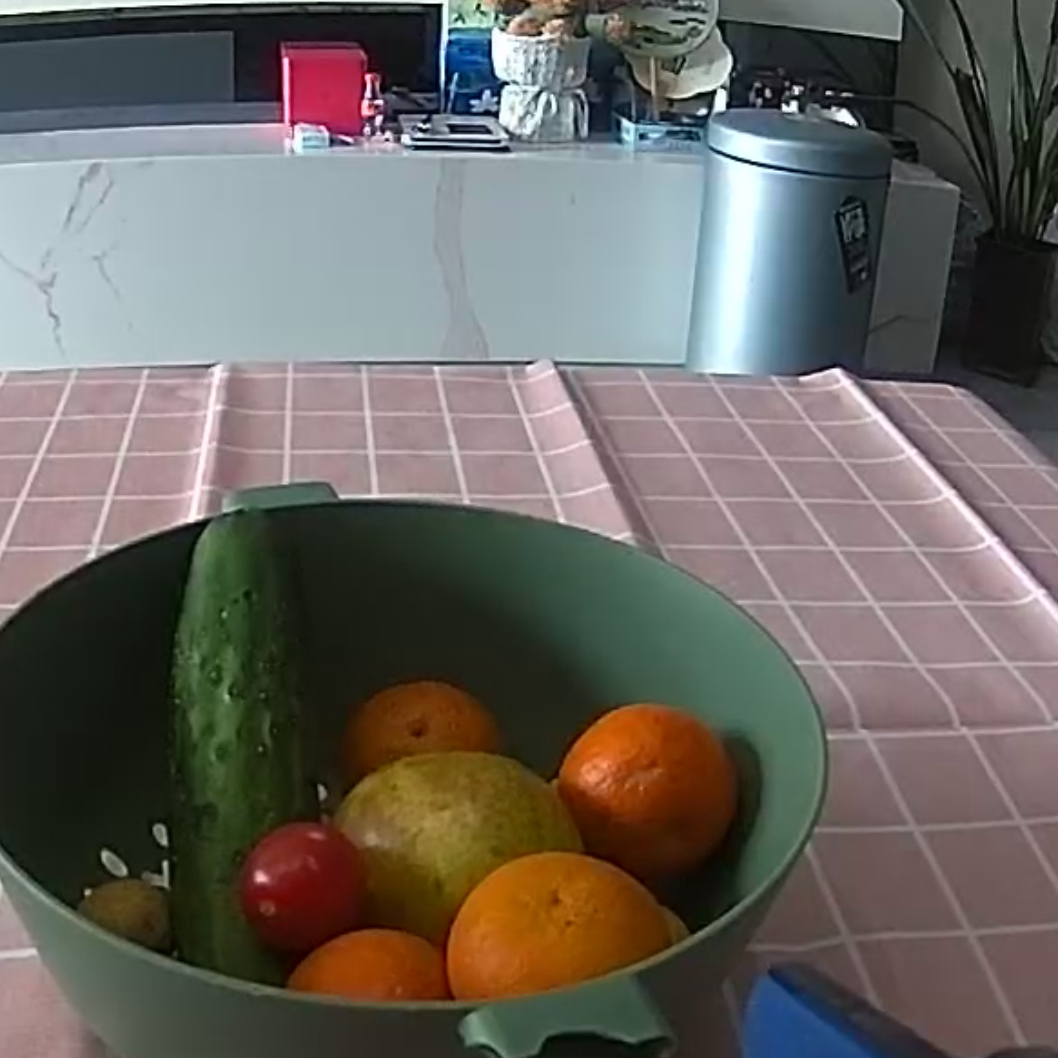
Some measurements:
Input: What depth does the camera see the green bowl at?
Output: Approx. 37.5cm
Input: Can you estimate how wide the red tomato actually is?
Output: Approx. 2.7cm
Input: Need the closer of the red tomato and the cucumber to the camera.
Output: The red tomato
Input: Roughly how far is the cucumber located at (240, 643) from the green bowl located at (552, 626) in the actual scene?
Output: Approx. 9.4cm
